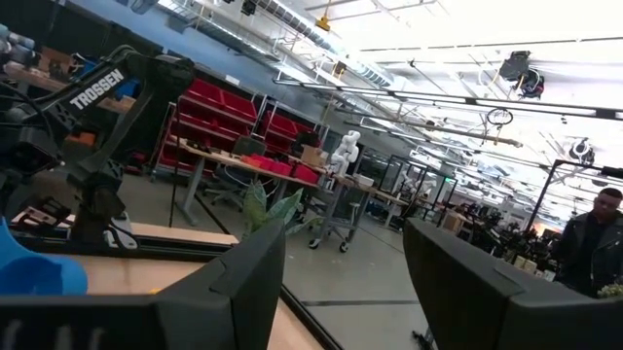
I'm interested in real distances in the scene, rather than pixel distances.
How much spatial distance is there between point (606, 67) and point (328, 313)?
3947 millimetres

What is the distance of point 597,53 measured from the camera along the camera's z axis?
3.268m

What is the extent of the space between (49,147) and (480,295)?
1.761 ft

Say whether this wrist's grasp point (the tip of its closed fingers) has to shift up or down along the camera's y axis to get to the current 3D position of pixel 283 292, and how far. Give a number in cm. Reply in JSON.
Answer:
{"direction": "down", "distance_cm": 23.2}

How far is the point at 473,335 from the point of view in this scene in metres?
0.067

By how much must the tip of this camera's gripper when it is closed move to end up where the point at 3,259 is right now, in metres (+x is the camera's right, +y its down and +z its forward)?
(-0.327, 0.066, 0.210)

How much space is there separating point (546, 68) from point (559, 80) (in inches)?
10.32

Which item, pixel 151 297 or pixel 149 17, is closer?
pixel 151 297

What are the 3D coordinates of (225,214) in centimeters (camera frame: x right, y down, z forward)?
(-106.9, 45.8, 383.6)

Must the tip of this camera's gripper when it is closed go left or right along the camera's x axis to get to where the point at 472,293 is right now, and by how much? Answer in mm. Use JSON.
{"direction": "right", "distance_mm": 24}

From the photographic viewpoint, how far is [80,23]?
3511mm

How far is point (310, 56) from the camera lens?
529.7 cm

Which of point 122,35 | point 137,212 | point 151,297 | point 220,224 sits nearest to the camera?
point 151,297

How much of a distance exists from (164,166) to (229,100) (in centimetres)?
129.8

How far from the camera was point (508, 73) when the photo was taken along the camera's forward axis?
12.700 ft

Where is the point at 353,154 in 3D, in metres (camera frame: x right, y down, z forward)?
(0.505, -0.282, 3.893)

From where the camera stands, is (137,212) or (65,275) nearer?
(65,275)

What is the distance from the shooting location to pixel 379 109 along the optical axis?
5.761 meters

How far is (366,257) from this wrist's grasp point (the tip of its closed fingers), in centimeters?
439.5

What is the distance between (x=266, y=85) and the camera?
5.430 m

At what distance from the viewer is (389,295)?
3242 millimetres

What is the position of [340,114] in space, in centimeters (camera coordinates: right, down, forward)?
(51.0, -117.3, 588.3)

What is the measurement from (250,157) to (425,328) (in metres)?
2.436

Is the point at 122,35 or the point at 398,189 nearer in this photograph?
the point at 122,35

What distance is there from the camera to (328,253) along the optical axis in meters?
3.875

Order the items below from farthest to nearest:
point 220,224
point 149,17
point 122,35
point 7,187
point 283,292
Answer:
point 149,17 > point 122,35 > point 220,224 > point 283,292 > point 7,187

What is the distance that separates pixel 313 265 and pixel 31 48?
311.0 centimetres
